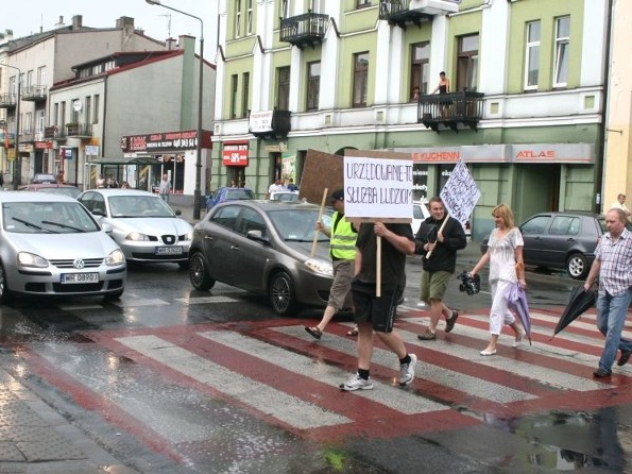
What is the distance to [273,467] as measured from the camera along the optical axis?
18.2 feet

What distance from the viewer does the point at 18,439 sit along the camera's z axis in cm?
592

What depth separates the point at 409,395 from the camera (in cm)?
751

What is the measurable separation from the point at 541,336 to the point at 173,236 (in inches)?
316

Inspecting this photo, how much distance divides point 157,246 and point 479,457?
11381mm

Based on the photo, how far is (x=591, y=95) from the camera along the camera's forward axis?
2532 cm

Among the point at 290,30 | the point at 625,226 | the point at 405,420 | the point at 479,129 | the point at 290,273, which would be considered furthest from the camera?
the point at 290,30

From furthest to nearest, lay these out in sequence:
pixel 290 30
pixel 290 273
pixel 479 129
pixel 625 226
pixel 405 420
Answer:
pixel 290 30 → pixel 479 129 → pixel 290 273 → pixel 625 226 → pixel 405 420

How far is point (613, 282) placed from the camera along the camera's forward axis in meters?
8.42

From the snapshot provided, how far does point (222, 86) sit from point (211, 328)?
34296 mm

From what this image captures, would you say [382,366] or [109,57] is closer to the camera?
[382,366]

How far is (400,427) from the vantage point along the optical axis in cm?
651

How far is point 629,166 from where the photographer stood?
963 inches

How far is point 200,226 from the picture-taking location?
553 inches

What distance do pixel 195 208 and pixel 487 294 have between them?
23.1 metres

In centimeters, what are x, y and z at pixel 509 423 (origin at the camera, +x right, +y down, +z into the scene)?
(148, 143, 672)

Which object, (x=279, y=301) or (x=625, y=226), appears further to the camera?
(x=279, y=301)

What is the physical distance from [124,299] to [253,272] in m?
2.08

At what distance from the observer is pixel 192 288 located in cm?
1437

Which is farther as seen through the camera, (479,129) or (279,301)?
(479,129)

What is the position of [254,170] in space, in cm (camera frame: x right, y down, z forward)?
(-288, -310, 4099)

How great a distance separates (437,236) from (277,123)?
93.8ft

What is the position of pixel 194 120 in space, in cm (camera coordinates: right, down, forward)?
(-833, -800, 6043)
